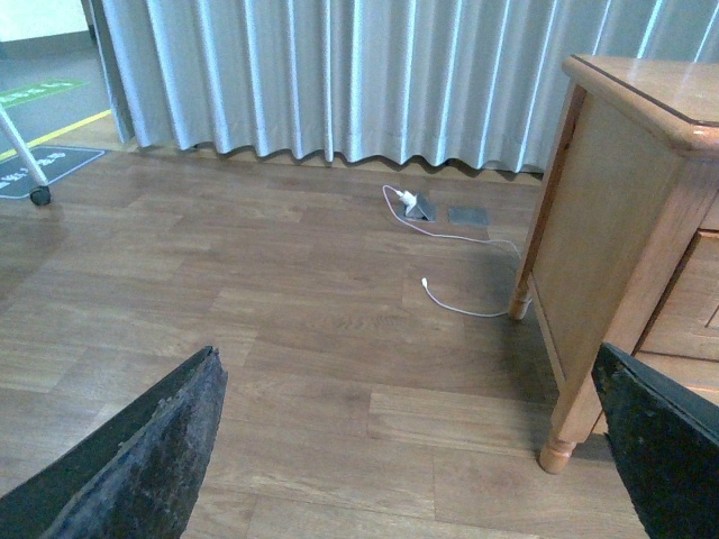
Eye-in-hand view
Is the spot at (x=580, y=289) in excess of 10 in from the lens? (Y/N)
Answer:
Y
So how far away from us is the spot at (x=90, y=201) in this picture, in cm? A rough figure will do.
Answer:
137 cm
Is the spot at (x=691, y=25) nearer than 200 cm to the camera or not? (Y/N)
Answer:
Y
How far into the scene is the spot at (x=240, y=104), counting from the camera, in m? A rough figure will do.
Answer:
1.63 m
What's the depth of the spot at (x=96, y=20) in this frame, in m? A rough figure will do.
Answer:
1.47 m
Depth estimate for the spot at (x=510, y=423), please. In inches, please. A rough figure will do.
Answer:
30 in
